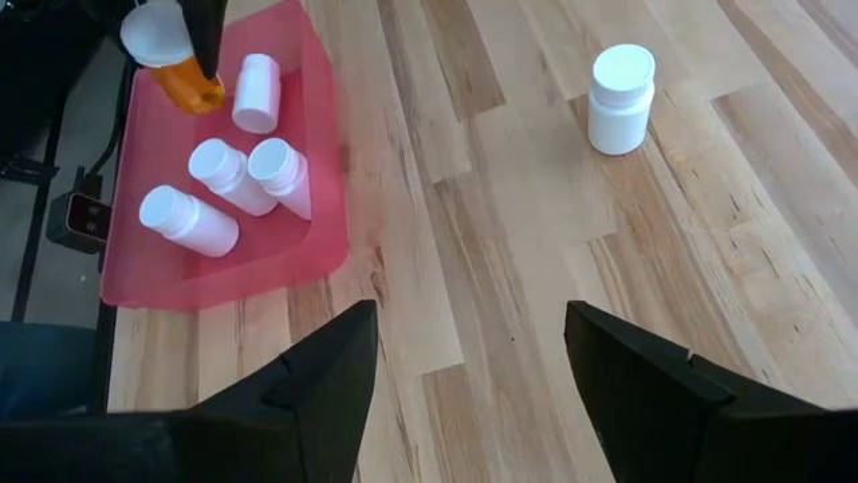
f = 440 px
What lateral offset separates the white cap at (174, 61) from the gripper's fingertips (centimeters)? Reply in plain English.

The lateral shift required before the jaws line up with the white cap at (174, 61) is 17.8 cm left.

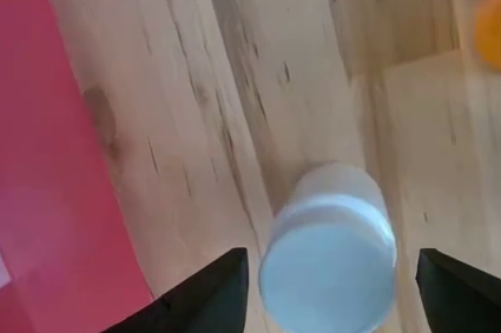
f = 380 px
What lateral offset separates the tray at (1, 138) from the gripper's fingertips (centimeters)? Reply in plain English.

The lateral shift required before the jaws line up with the tray at (1, 138) is 10.4 cm left.

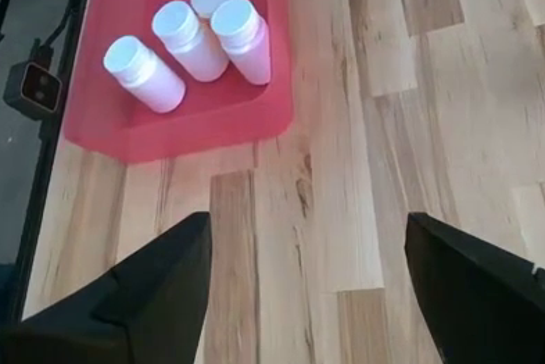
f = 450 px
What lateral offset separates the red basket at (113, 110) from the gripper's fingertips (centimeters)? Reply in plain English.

The lateral shift required before the jaws line up with the red basket at (113, 110) is 16.9 cm left.

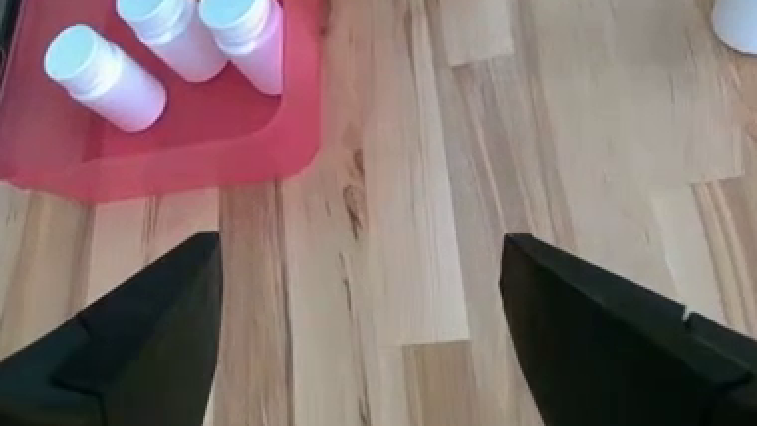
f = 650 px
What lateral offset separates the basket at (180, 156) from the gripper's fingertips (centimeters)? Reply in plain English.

The lateral shift required before the jaws line up with the basket at (180, 156) is 7.8 cm left.

